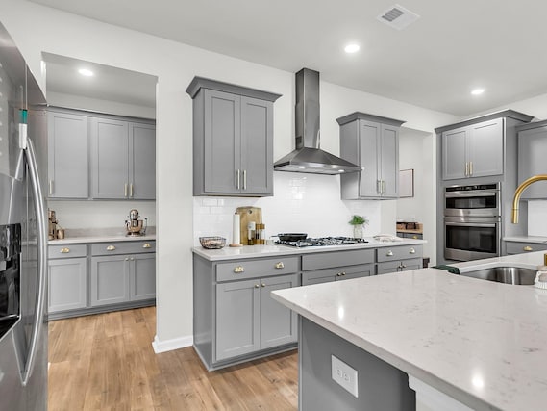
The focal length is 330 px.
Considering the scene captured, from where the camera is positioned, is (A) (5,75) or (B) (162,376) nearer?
(A) (5,75)

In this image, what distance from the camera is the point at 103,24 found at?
2.76 m

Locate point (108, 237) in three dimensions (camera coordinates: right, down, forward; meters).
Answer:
(-2.13, 0.41, 4.28)

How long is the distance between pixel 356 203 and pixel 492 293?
2947 mm

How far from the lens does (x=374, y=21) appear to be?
2689 mm

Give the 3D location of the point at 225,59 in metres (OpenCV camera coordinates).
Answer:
(-0.48, -1.48, 3.31)

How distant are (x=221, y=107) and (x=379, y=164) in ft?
6.70

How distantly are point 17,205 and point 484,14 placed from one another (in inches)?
130

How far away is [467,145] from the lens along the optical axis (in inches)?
178

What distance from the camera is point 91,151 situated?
4188mm

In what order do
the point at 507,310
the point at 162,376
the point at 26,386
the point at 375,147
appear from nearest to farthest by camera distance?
the point at 507,310 → the point at 26,386 → the point at 162,376 → the point at 375,147

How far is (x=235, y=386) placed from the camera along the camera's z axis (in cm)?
235

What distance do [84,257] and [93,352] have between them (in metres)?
1.33

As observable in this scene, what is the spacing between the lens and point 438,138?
4929mm

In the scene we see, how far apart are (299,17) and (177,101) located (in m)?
1.31

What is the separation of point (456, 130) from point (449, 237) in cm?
157

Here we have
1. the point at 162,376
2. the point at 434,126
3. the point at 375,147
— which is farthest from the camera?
the point at 434,126

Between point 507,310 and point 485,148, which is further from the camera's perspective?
point 485,148

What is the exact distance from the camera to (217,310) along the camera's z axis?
2.55 m

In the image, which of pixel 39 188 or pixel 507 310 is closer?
pixel 507 310

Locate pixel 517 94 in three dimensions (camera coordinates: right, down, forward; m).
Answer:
(3.32, -1.50, 4.30)

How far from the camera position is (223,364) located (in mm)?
2601

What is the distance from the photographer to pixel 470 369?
67 cm
